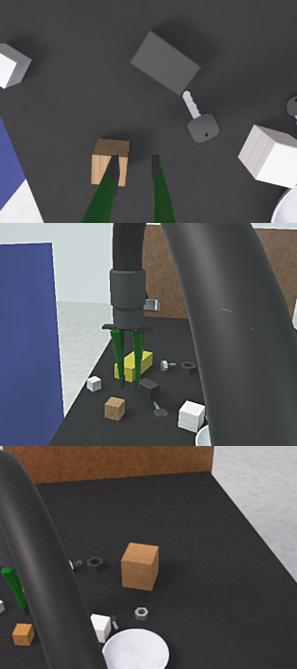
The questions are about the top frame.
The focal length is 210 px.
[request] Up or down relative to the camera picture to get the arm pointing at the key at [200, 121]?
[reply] up
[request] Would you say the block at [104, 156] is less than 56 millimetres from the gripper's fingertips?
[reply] yes
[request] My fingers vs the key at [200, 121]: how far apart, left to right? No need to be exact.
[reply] right: 59 millimetres
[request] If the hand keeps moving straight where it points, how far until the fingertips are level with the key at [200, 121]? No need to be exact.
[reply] 53 millimetres
